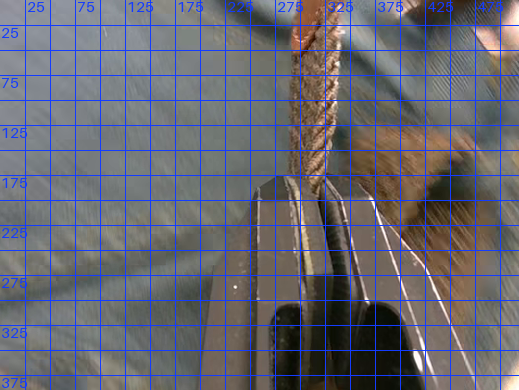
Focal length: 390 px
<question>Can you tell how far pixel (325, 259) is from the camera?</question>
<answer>I'd say 64 mm.</answer>
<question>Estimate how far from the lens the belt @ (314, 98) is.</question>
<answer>Its depth is about 89 mm.</answer>
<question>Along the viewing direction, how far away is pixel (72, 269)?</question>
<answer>Estimated at 118 mm.</answer>
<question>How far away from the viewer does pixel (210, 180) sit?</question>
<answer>134 mm, roughly.</answer>
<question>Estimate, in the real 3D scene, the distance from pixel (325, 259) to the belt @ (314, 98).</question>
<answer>It's about 42 mm.</answer>
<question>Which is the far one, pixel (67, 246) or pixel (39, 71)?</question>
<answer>My answer is pixel (39, 71).</answer>
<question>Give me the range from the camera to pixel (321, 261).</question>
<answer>Approximately 63 mm.</answer>
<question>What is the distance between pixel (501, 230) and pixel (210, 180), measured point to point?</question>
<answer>Just about 104 mm.</answer>
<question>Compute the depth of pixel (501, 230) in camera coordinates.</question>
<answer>It's about 132 mm away.</answer>
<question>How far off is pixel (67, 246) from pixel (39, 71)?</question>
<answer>Best guess: 70 mm.</answer>
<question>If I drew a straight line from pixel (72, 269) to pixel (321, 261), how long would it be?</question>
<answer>Estimated: 87 mm.</answer>
